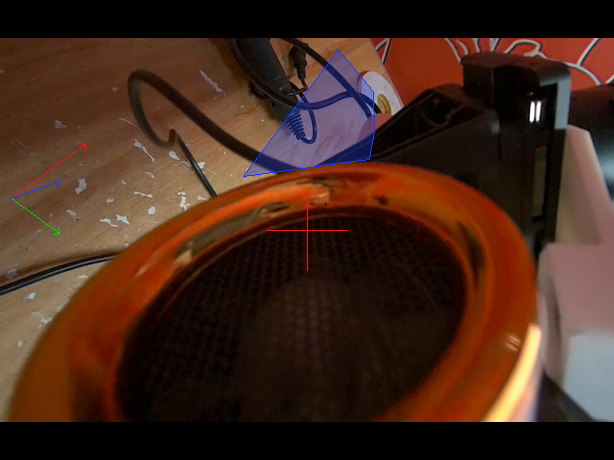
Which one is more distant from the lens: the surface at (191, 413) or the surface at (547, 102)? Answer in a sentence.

Between the surface at (191, 413) and the surface at (547, 102), the one lying at greater depth is the surface at (547, 102).

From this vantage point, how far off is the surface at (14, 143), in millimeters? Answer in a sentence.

Looking through the camera, the surface at (14, 143) is about 240 millimeters away.

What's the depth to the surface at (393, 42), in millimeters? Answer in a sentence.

Seen from the camera, the surface at (393, 42) lies at a depth of 646 millimeters.

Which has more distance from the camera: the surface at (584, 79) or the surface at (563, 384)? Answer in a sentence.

Measured from the camera, the farther of the surface at (563, 384) and the surface at (584, 79) is the surface at (584, 79).

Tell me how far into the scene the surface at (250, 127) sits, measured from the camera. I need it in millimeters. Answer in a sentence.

Looking through the camera, the surface at (250, 127) is about 373 millimeters away.

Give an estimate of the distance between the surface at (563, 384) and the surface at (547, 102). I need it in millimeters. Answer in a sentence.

A straight line from the surface at (563, 384) to the surface at (547, 102) would be 94 millimeters long.

